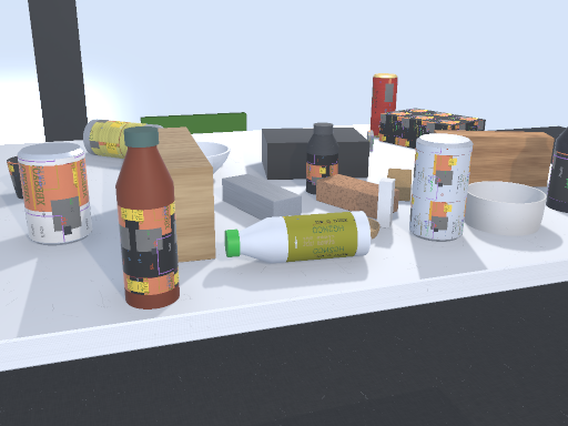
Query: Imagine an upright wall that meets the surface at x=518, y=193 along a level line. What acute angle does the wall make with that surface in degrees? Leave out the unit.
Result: 1
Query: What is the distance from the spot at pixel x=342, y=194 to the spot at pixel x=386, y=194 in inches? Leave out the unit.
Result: 3.7
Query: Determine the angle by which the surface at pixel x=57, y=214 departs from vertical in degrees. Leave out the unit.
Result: 0
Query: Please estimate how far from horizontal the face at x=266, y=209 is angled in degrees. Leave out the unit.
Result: 90
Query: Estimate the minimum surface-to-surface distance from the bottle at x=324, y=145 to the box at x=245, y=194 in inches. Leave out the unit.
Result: 3.3
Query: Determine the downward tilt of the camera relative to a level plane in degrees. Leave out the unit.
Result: 19
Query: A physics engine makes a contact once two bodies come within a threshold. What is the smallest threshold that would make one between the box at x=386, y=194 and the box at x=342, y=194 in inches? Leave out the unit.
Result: 0.4
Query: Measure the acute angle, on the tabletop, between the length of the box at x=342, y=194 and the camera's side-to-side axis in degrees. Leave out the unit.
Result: 46
